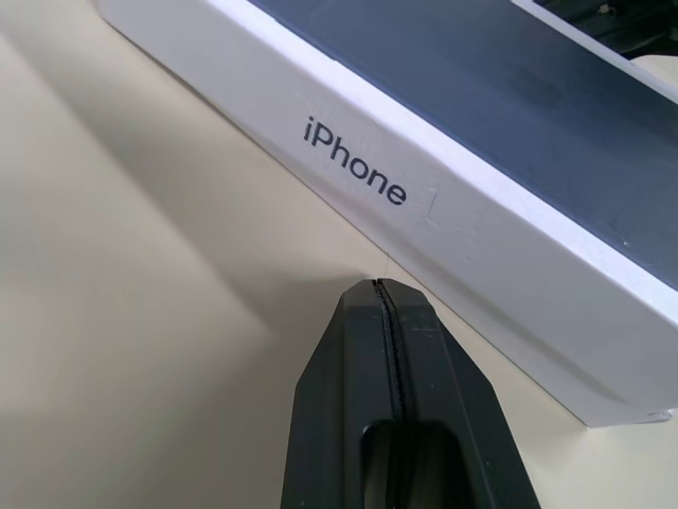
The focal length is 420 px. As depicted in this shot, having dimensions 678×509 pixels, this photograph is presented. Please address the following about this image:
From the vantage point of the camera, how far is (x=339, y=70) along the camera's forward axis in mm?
88

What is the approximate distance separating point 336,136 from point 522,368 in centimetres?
7.4

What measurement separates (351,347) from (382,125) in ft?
0.14

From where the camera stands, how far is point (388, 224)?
0.328 ft

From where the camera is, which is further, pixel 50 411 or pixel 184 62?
pixel 184 62

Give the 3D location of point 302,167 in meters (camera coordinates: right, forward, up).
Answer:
(-0.010, 0.110, 0.023)

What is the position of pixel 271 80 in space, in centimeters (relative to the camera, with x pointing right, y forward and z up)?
(-1.6, 9.7, 4.1)

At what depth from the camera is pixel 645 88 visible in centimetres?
13.2

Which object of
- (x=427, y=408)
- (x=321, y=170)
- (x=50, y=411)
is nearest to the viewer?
(x=427, y=408)

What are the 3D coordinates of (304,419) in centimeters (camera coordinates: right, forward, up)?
(-0.5, 6.1, -2.4)

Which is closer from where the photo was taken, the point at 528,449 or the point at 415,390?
the point at 415,390

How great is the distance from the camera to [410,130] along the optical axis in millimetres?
81

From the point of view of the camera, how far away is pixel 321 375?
2.65 inches

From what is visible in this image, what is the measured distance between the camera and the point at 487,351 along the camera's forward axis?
0.353ft

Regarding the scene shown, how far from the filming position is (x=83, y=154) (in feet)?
0.35

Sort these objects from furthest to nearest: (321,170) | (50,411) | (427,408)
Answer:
1. (321,170)
2. (50,411)
3. (427,408)

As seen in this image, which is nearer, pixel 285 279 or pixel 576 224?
pixel 576 224

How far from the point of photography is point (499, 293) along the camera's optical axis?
0.304 feet

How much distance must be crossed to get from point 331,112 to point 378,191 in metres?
0.02

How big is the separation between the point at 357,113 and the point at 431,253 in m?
0.04

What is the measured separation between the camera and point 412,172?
3.33 inches
